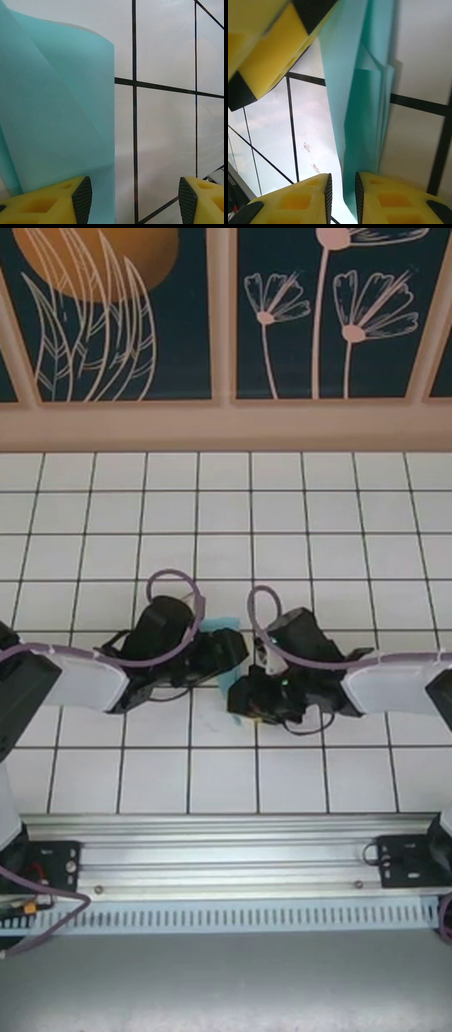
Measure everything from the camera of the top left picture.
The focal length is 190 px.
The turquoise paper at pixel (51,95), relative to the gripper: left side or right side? Left
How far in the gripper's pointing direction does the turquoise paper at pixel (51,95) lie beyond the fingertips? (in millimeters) Around 14 mm
